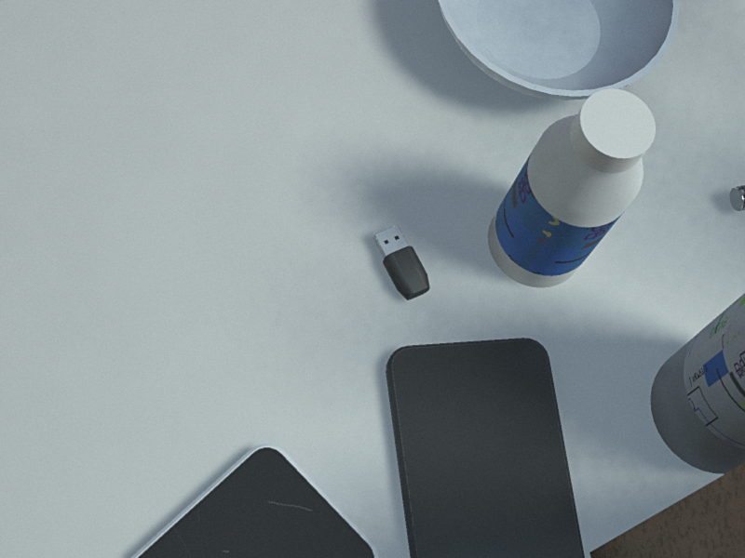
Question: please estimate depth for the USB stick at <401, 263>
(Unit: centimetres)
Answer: 59.0

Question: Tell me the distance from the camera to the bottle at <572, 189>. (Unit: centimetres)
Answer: 52.7

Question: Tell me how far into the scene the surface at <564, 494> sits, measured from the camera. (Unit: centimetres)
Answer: 56.5

